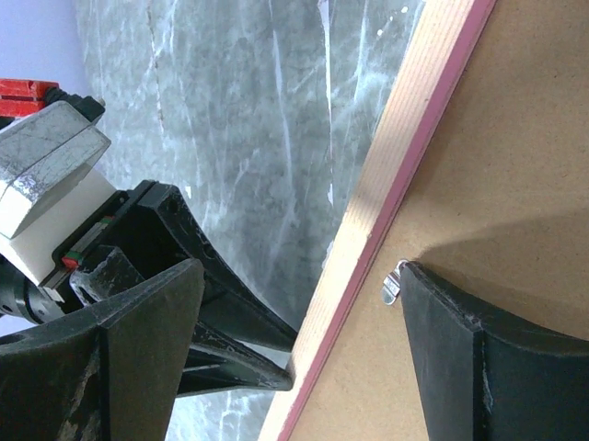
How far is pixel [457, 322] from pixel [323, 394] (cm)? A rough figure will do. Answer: 15 cm
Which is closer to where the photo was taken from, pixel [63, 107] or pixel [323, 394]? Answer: Pixel [63, 107]
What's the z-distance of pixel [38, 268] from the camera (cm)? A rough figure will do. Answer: 17 cm
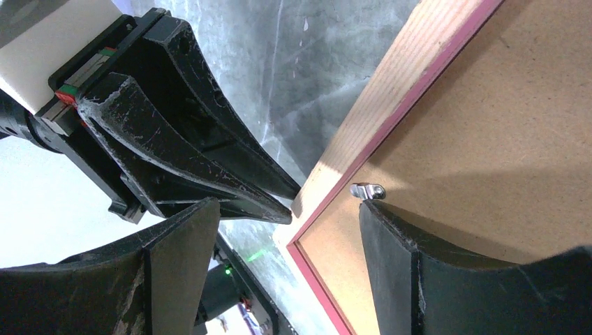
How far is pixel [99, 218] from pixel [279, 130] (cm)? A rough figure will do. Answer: 54 cm
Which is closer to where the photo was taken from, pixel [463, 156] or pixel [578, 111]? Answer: Pixel [578, 111]
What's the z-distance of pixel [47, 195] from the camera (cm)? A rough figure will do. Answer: 51 cm
